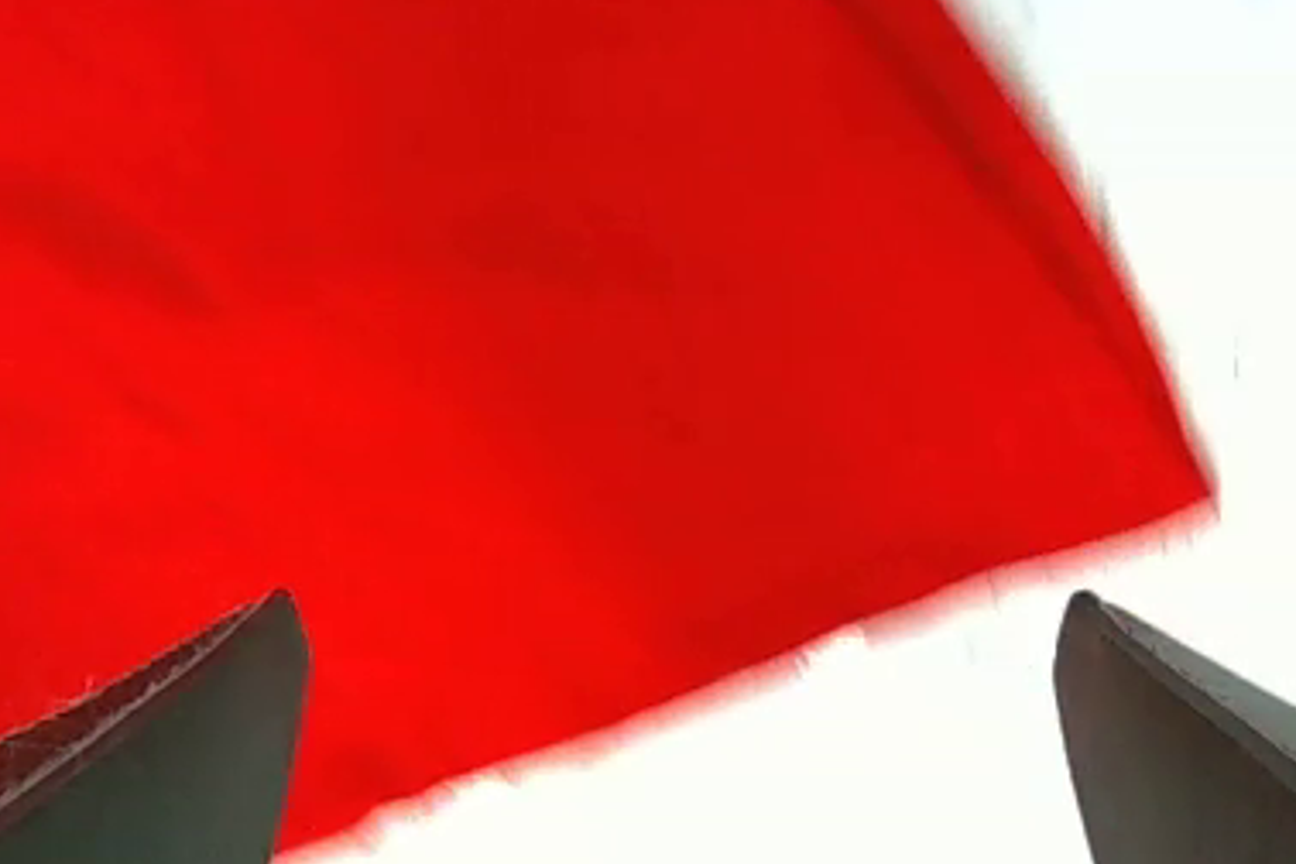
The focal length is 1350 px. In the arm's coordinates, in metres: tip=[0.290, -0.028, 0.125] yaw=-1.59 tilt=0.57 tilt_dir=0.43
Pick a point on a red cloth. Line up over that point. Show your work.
Red cloth: pixel (324, 111)
Where the gripper would land: (842, 352)
Offset right in the image ≈ -0.102 m
Offset up in the image ≈ 0.042 m
Image right, in the arm's axes = (cos(yaw), sin(yaw)) = (cos(-1.59), sin(-1.59)) = (-0.019, -1.000)
Image up, in the arm's axes = (-sin(yaw), cos(yaw)) = (1.000, -0.019)
Move = offset right · image right + offset up · image up = -0.102 · (-0.019, -1.000) + 0.042 · (1.000, -0.019) = (0.044, 0.101) m
Target = tip + move = (0.290, -0.028) + (0.044, 0.101) = (0.334, 0.073) m
Distance to move = √(0.044² + 0.101²) = 0.110 m
Lined up already (within 0.02 m)? 0.110 ≥ 0.02, so no
